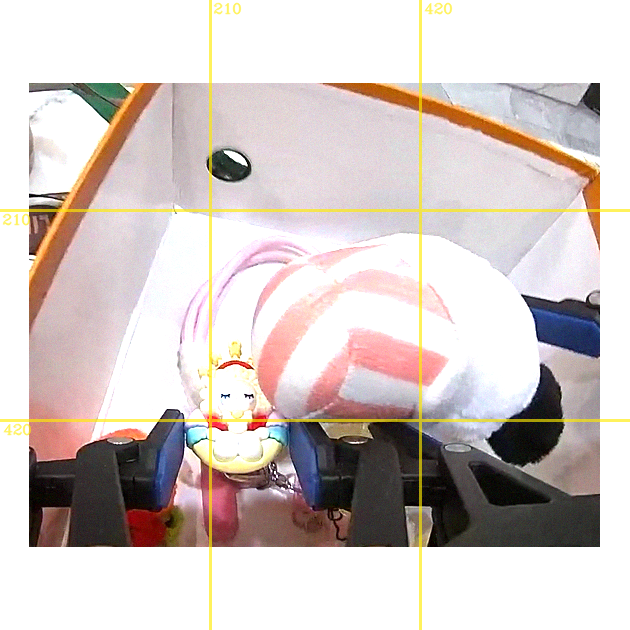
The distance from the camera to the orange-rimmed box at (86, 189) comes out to 12.9 cm.
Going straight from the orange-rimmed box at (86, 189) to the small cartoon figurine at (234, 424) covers 8.8 cm.
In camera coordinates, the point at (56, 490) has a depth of 8.3 cm.
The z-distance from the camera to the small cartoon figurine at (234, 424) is 14.8 cm.
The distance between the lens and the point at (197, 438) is 14.5 cm.
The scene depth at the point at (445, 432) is 15.1 cm.
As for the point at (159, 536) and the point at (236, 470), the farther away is the point at (159, 536).
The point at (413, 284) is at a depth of 13.3 cm.
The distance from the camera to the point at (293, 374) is 12.4 cm.
